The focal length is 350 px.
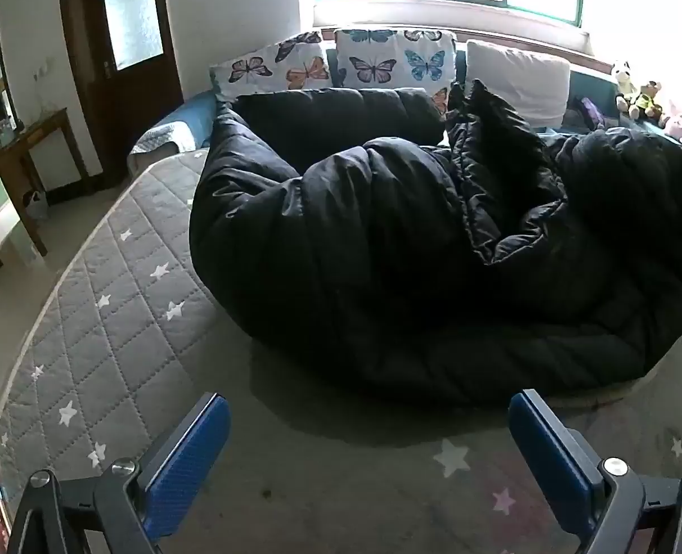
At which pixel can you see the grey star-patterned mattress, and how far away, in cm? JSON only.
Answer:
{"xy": [143, 330], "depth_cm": 32.8}

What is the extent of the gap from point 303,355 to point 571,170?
11.62 inches

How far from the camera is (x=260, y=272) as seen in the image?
0.21 metres

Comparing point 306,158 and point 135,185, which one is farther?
point 135,185

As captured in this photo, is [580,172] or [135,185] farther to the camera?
[135,185]

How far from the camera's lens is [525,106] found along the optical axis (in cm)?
184.5

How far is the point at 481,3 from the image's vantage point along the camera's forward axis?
2.11 metres

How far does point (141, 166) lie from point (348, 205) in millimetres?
1831

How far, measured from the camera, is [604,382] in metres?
0.22

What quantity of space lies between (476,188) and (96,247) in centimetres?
54.0

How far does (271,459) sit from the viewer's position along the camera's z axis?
227 millimetres

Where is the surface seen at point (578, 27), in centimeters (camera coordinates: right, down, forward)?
(217.4, -242.4, 206.8)

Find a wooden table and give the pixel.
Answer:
(19, 167)

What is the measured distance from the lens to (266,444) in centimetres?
23.7

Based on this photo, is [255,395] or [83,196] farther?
[83,196]

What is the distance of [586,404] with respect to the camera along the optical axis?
0.22 metres

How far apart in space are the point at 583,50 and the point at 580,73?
967mm

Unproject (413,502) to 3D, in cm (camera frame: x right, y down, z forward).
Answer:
(4.6, 15.2, 19.5)

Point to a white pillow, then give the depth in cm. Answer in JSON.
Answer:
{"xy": [520, 77], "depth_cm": 175.4}

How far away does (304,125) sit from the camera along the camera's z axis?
1.098 ft
